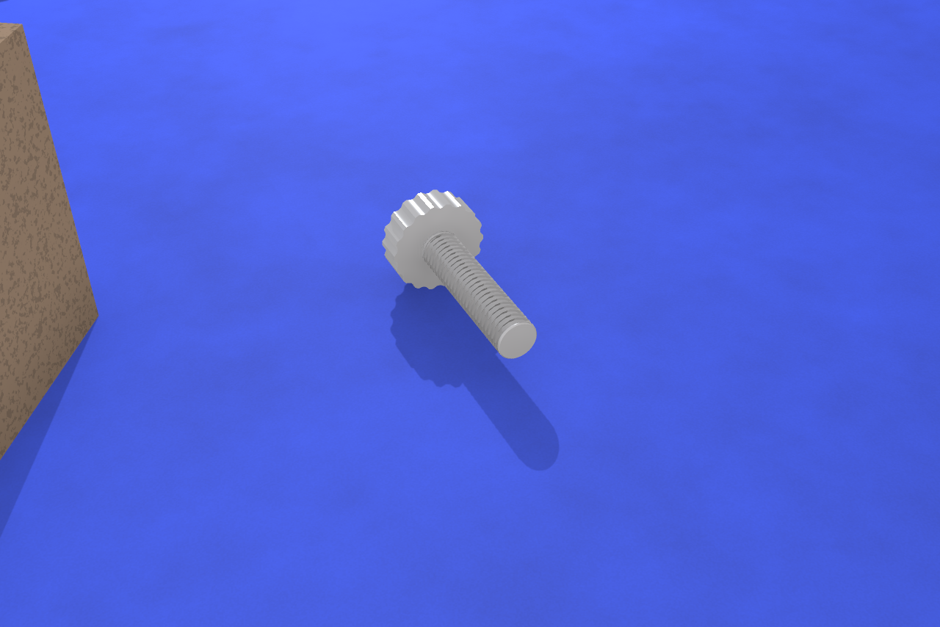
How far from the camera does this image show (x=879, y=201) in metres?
0.50

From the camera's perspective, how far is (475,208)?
1.645 feet

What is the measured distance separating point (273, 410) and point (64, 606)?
0.10 metres

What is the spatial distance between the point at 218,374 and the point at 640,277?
0.17 meters

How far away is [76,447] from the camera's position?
1.260 feet

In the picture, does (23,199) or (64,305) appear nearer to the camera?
(23,199)

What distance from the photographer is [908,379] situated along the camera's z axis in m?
0.41

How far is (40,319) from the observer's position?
39.7cm

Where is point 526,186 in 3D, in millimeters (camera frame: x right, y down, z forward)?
(26, -58, 515)

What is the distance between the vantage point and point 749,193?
510mm

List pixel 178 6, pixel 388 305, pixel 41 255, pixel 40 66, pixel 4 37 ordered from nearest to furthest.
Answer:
pixel 4 37 → pixel 41 255 → pixel 388 305 → pixel 40 66 → pixel 178 6

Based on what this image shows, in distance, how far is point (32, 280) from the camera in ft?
1.28

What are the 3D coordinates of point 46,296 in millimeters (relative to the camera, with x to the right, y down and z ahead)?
(-149, -6, 400)

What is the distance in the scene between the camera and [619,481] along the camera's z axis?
0.37 meters

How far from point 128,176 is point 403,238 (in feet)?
0.54

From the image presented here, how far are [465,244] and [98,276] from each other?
151 mm

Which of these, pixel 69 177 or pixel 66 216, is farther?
pixel 69 177
